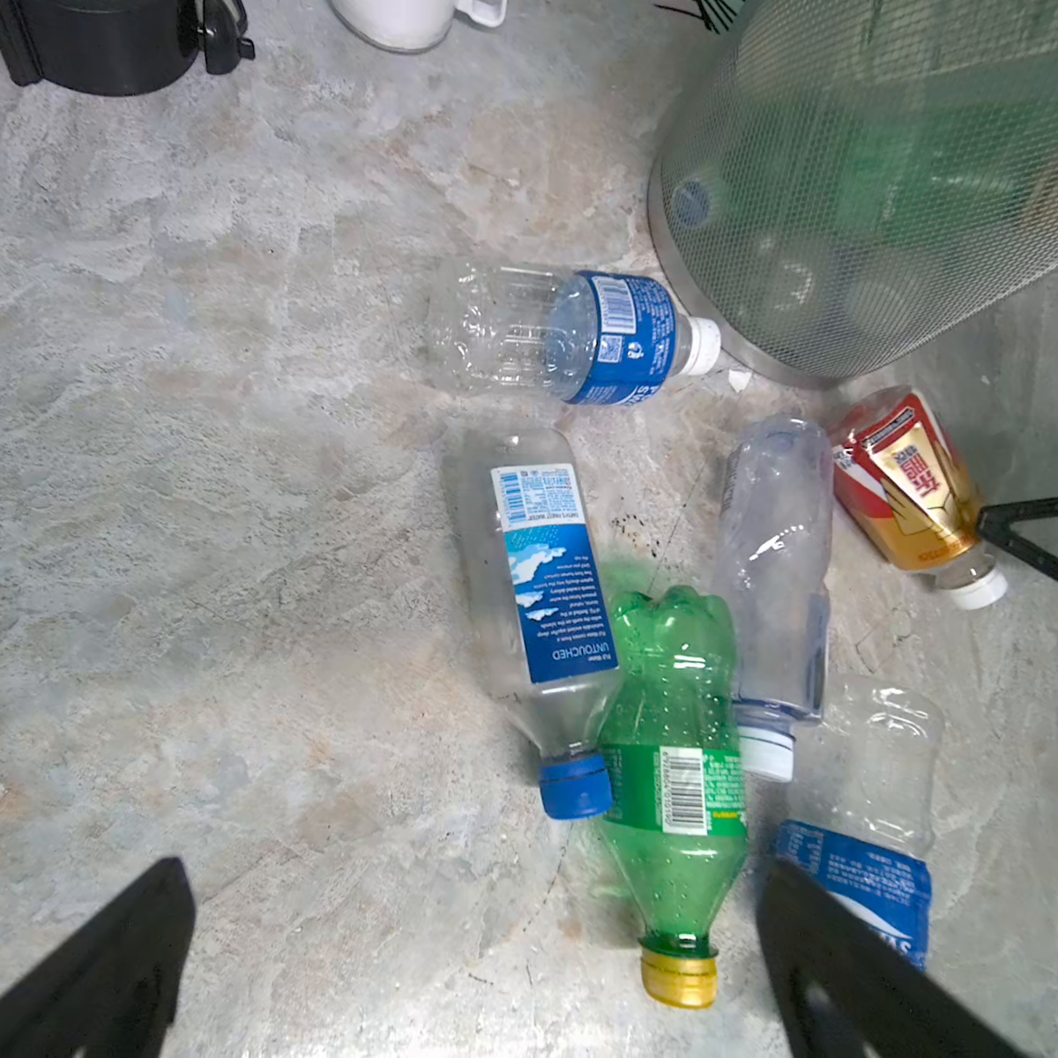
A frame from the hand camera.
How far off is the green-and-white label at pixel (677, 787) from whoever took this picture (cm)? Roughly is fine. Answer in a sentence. From the viewpoint of this photo, the green-and-white label at pixel (677, 787) is 24 cm away.
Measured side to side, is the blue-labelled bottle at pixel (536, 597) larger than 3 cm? yes
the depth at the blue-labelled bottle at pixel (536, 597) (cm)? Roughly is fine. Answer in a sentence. The blue-labelled bottle at pixel (536, 597) sits 25 cm from the camera.
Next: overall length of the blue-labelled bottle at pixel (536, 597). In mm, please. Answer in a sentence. The overall length of the blue-labelled bottle at pixel (536, 597) works out to 189 mm.
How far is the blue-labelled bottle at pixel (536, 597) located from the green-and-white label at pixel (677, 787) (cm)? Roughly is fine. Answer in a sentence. distance from the blue-labelled bottle at pixel (536, 597) to the green-and-white label at pixel (677, 787) is roughly 9 cm
